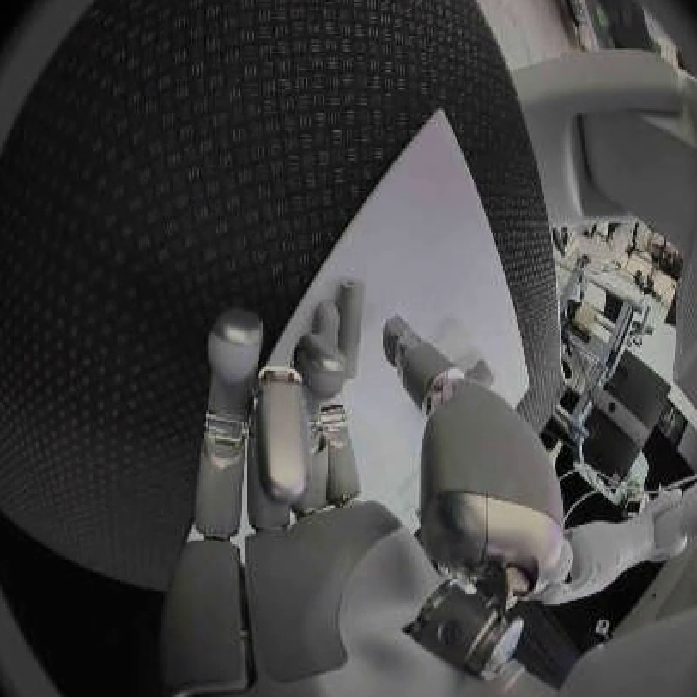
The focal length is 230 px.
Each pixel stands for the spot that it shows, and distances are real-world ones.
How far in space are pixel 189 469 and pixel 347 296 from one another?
0.524 ft

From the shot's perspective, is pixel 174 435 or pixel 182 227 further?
pixel 174 435

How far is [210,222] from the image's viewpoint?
10.2cm

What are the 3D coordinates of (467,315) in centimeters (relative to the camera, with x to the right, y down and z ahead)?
(10.4, -2.5, 18.6)

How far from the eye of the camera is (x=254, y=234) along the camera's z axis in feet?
0.372

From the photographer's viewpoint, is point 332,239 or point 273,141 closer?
point 273,141

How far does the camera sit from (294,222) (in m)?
0.119

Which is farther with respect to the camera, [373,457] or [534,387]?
[534,387]

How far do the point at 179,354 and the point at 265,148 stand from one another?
104mm

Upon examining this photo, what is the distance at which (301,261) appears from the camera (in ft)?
0.421

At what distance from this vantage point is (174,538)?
16.6 cm

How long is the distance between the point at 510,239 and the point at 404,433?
0.183m

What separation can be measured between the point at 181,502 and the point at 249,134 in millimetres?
223

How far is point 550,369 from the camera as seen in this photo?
36.0cm

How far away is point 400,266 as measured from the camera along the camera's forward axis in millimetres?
146

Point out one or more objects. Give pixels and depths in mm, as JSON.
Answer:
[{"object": "board", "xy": [421, 251], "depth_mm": 146}]

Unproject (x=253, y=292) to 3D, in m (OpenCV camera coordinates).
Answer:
(-0.054, -0.026, 0.124)

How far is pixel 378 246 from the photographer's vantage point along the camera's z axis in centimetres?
13.5
